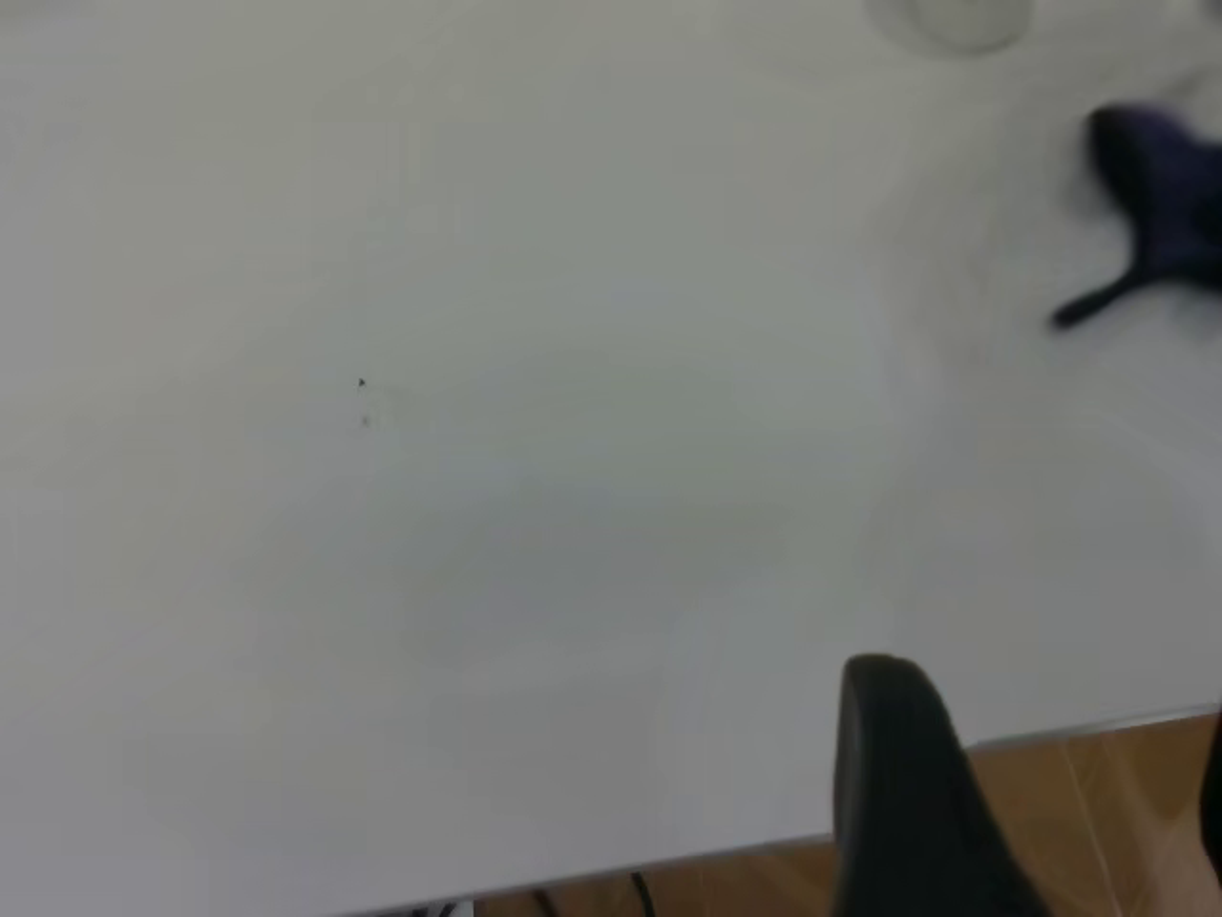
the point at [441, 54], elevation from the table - 0.0 cm.
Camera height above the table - 47.8 cm.
